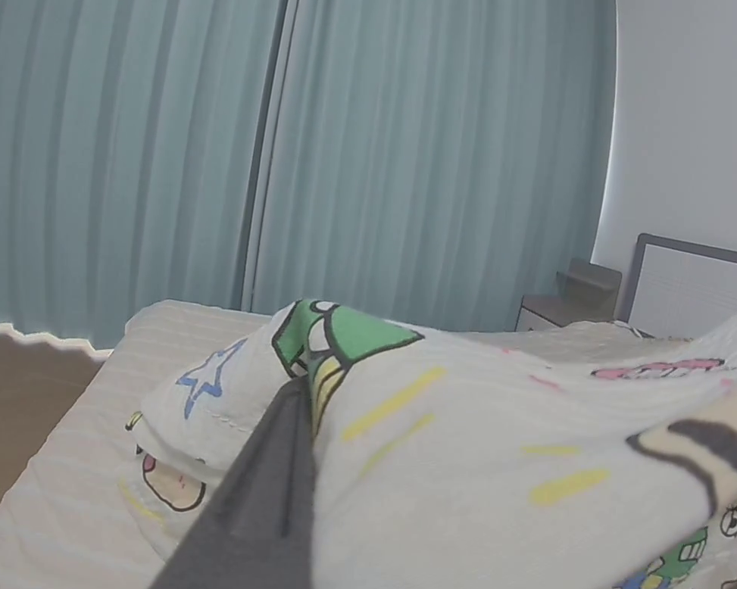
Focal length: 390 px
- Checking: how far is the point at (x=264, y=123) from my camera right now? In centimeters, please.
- Roughly 133.5 cm.
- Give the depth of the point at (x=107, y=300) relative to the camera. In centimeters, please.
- The point at (x=107, y=300) sits about 141.1 cm away.
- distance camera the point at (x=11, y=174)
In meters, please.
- It's about 1.142 m away.
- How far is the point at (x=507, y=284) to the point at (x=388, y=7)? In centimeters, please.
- About 135.6 cm, straight-line.
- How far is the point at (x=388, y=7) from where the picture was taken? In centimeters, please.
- Roughly 130.9 cm.
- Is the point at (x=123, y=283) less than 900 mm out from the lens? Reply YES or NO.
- NO
